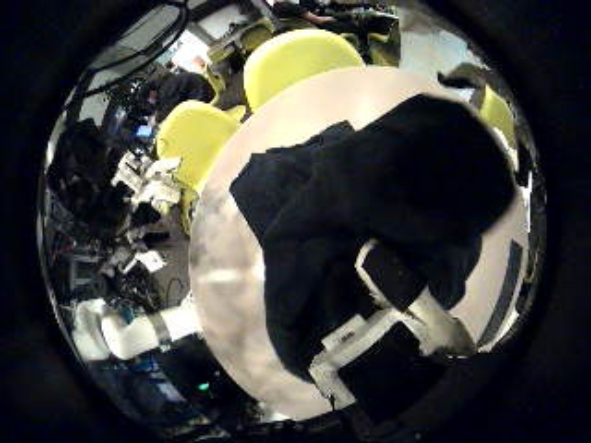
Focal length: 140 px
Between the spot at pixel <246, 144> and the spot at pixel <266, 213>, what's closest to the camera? The spot at pixel <266, 213>
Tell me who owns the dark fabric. I can't tell who owns the dark fabric from a photo.
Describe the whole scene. A fisheye view shows a pale round table with a large piece of dark fabric spread over it, and part of a gripper reaching in from the lower right. Yellow-green chairs stand around the table. The background is a cluttered room with cables, equipment and white objects on the left.
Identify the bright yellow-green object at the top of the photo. It is a chair with a rounded back.
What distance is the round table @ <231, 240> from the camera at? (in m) About 0.235 metres
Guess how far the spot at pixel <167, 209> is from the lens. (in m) About 0.999 metres
